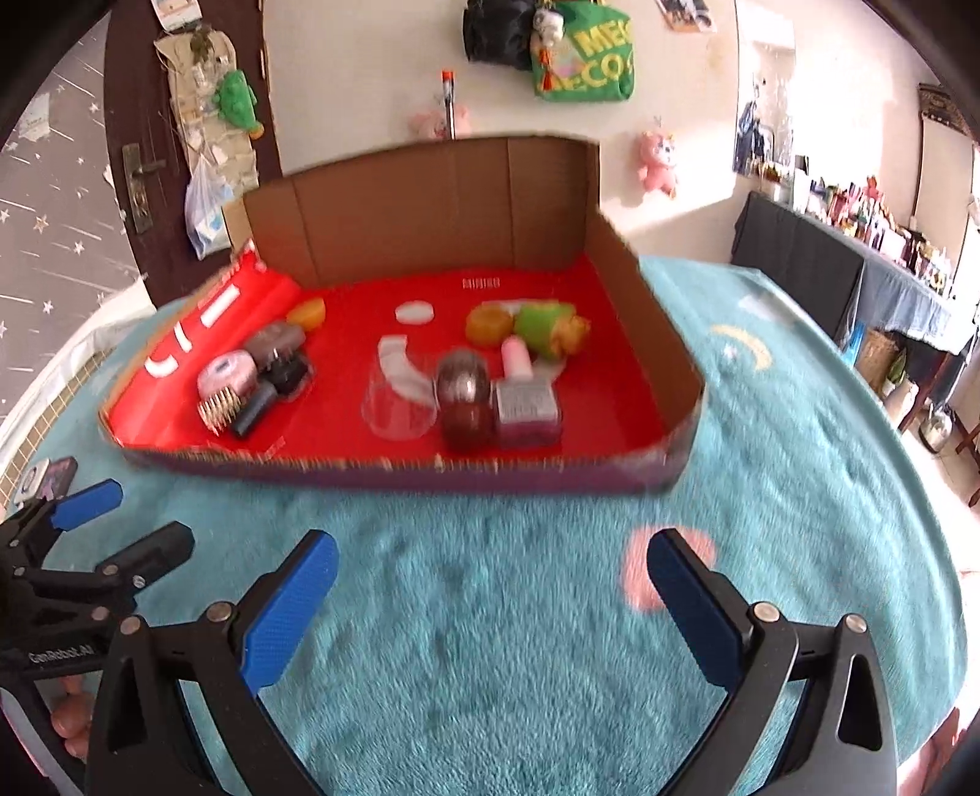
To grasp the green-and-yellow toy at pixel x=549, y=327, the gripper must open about 1.9 in.
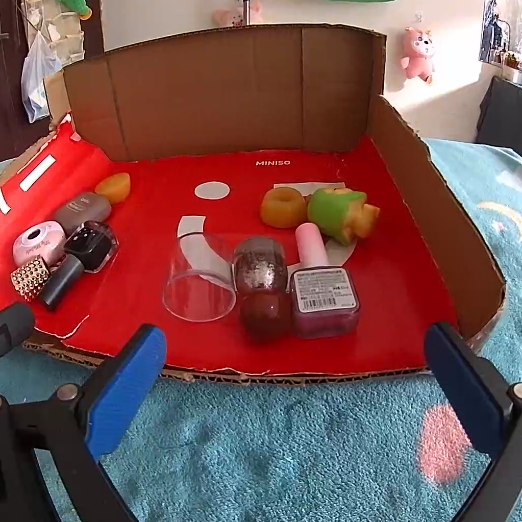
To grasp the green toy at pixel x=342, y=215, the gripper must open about 1.3 in.
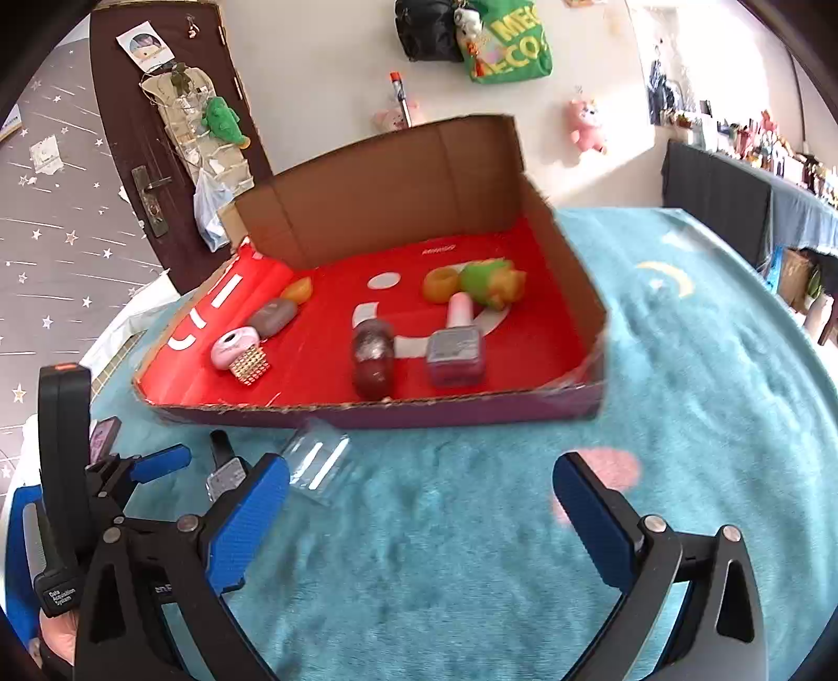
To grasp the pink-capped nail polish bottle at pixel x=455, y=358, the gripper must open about 1.3 in.
